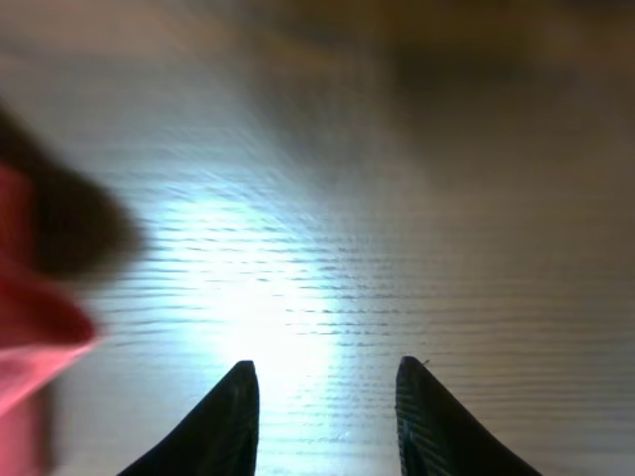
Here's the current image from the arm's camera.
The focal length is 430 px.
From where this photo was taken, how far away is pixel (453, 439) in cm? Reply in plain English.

It's about 6.1 centimetres away.

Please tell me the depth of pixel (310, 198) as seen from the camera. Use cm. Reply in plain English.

Approximately 13.6 centimetres.

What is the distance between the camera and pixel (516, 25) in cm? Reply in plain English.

Somewhere near 11.6 centimetres.

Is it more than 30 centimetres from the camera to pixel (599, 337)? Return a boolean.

false

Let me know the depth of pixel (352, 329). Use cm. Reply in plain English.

Looks like 15.9 centimetres.

